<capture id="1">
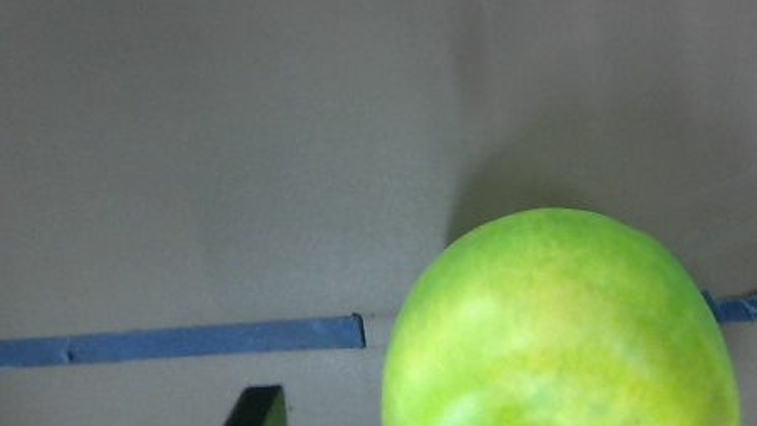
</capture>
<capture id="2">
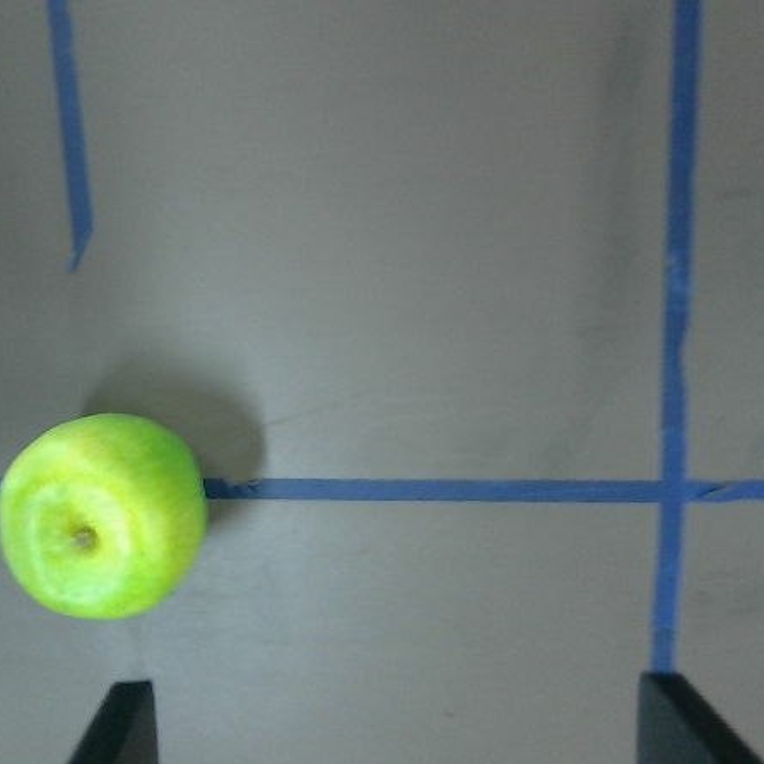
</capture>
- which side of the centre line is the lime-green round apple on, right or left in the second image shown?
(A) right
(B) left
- B
